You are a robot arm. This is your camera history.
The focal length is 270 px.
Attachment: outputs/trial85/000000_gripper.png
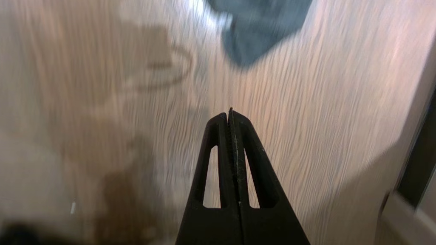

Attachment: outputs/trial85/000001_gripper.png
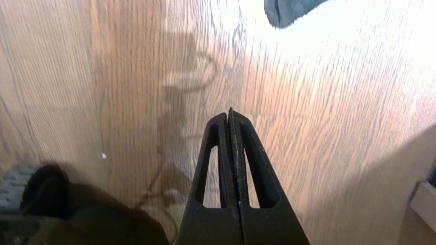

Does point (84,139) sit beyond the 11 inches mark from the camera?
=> yes
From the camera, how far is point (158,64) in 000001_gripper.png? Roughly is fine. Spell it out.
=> eighteen inches
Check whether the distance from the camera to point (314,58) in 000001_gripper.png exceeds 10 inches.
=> yes
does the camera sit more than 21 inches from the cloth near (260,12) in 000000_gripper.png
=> no
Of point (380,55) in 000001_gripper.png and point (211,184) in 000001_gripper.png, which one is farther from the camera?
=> point (211,184) in 000001_gripper.png
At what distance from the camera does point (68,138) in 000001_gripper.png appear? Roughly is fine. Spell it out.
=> twenty inches
